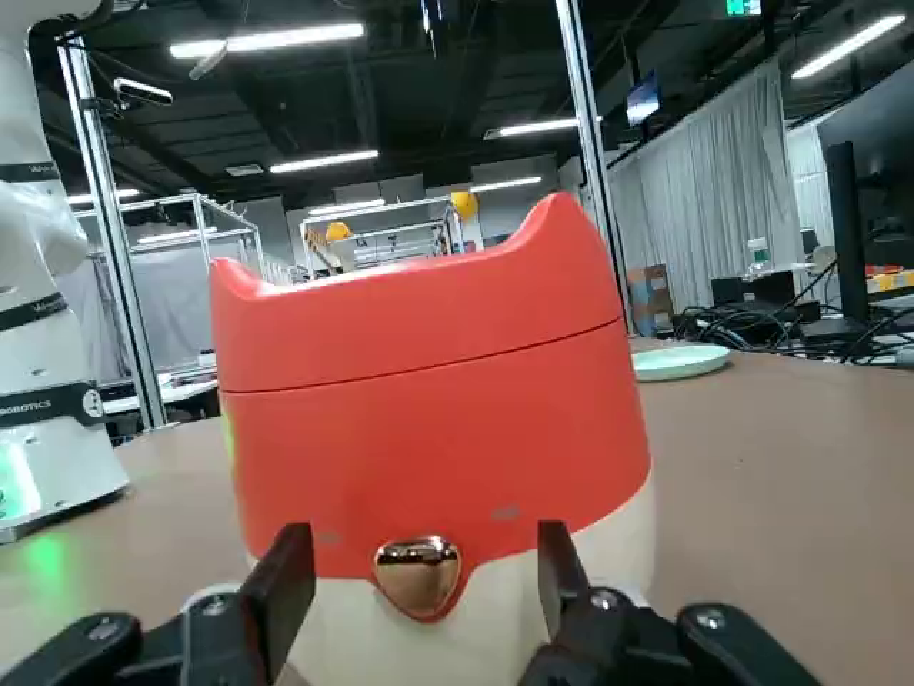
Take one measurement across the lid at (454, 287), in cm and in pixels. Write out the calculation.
Actual span ≈ 14.3 cm
Edge pixels: (215, 335), (607, 258)
Span in pixels = √((607 − 215)² + (335 − 258)²) = 399 px
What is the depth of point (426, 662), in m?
0.17
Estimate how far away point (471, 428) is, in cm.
16.4
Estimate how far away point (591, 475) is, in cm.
18.0
